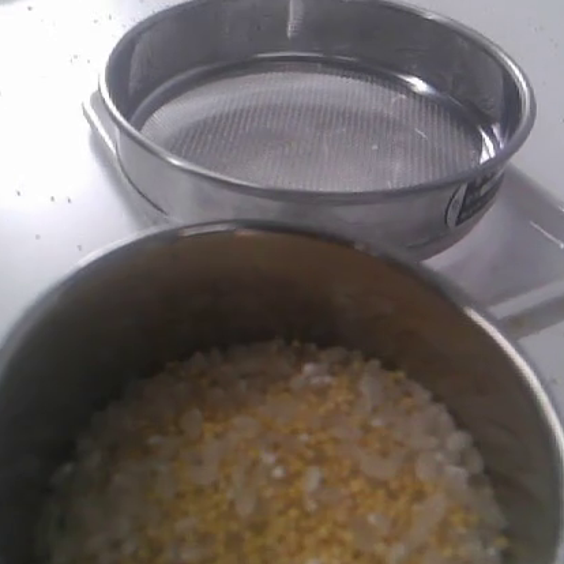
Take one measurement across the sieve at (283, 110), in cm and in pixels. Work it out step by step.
True size ≈ 19.5 cm
Endpoints: (99, 85), (520, 144)
Apparent size = √((520 − 99)² + (144 − 85)²) = 425 px
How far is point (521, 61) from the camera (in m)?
0.494
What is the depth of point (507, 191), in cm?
36.3
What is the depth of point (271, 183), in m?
0.362
